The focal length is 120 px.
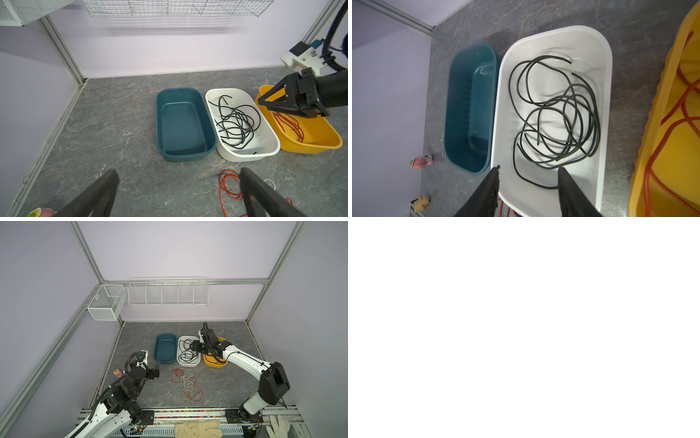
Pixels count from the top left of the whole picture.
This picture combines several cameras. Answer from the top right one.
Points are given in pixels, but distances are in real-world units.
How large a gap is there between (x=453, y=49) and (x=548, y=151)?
0.446 metres

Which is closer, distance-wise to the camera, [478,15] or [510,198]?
[510,198]

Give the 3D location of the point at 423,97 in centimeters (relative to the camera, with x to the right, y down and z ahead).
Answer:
(-48.5, -3.0, 56.2)

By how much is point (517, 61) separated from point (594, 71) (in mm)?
128

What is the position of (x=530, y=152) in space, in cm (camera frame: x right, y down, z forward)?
(0.6, 8.8, 23.9)

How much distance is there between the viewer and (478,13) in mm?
366

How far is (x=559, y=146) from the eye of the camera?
0.698 ft

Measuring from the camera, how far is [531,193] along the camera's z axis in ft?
0.668

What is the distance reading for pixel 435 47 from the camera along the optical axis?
50.5cm

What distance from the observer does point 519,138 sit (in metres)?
0.248

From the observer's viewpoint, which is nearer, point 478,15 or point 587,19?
point 587,19

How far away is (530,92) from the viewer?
0.814 ft

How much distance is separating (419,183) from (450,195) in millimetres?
297

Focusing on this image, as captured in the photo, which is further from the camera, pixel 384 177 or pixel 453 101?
pixel 384 177

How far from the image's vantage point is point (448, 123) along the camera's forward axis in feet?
0.987

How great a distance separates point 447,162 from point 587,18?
0.525m

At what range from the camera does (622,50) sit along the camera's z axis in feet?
0.583
